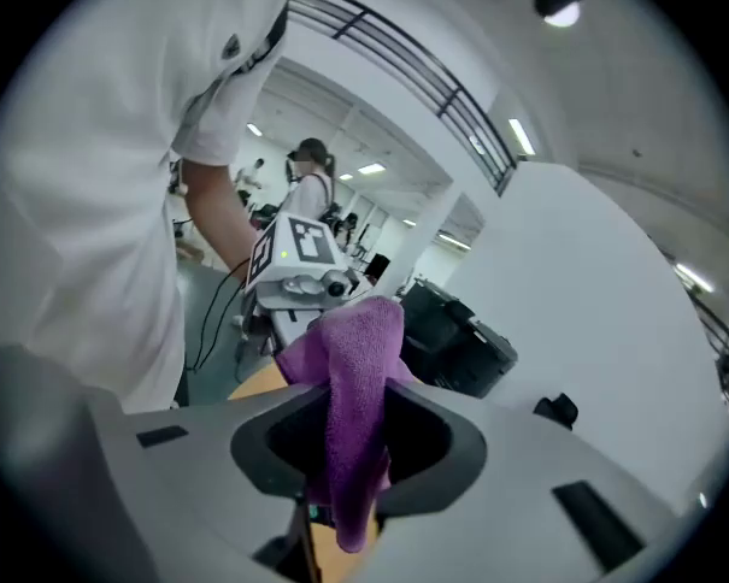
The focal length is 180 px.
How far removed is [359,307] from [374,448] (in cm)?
8.3

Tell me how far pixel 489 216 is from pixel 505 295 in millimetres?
1305

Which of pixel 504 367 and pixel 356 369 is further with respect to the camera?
pixel 504 367

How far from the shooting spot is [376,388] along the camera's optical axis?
8.9 cm

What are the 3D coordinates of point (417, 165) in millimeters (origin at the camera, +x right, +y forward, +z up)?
(877, 2589, 2076)

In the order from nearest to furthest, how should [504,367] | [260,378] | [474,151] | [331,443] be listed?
[331,443]
[260,378]
[504,367]
[474,151]

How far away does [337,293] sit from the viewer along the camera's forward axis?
0.602 feet

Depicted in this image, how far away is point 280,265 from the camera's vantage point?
13.3cm

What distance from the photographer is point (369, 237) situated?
21.118 feet

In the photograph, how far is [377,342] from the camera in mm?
99

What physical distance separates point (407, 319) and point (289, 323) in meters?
2.014

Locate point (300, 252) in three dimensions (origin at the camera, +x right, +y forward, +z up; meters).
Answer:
(-0.057, 0.154, 0.035)

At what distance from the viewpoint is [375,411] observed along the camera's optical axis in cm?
8.6

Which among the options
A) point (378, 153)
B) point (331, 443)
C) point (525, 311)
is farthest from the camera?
point (378, 153)

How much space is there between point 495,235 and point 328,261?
2.899 metres

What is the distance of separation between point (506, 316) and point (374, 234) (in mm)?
5320

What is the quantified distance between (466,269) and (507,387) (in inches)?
65.52

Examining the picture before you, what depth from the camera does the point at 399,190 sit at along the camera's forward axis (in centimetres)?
394.0

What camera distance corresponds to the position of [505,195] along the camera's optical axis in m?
2.196

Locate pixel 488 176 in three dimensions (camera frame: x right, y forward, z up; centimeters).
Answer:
(197.7, 228.4, 182.9)

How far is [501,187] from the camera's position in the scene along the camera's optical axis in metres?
2.293

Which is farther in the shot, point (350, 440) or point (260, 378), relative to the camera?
point (260, 378)

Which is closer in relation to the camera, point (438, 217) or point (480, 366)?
point (480, 366)
